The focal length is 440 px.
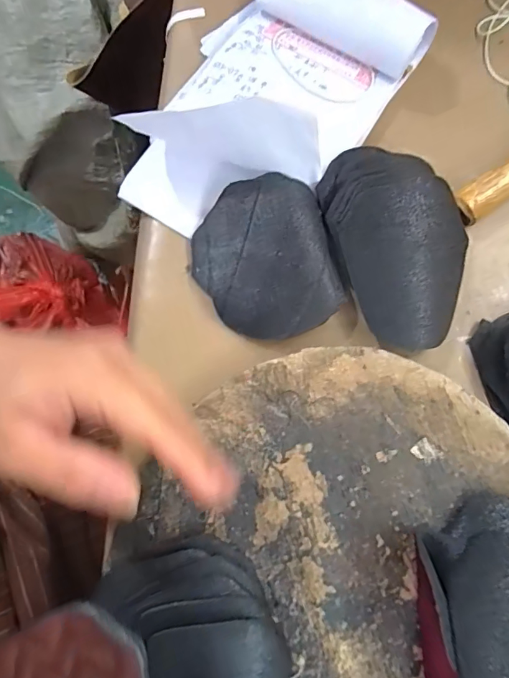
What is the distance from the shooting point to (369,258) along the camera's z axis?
0.950 feet

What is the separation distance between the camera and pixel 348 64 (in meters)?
0.34

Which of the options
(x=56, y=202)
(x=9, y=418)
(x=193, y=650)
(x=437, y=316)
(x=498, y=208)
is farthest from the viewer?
(x=56, y=202)

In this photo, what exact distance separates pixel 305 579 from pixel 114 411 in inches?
6.12

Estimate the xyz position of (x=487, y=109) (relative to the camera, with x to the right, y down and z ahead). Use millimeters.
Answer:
(181, -179, 345)

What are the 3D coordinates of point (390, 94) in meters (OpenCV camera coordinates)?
(0.104, -0.187, 0.339)

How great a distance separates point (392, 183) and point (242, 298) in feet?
0.41

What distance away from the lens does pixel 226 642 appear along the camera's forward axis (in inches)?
9.08

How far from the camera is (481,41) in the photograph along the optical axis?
1.166ft

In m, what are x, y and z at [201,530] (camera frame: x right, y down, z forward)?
(-0.031, 0.112, 0.261)

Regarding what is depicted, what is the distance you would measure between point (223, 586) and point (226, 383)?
0.372 feet

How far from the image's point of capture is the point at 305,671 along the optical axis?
245 millimetres

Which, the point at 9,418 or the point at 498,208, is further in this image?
the point at 498,208

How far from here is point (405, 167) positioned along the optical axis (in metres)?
0.30

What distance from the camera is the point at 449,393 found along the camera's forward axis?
28.1 centimetres

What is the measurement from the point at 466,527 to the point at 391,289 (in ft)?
0.48

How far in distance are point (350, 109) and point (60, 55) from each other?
583mm

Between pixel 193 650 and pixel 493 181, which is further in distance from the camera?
pixel 493 181

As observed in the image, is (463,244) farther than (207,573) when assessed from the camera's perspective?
Yes

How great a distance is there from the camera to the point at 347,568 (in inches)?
10.12

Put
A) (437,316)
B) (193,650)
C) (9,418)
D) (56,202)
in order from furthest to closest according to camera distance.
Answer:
1. (56,202)
2. (437,316)
3. (193,650)
4. (9,418)

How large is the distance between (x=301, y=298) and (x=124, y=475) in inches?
6.36

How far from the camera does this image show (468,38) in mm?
357
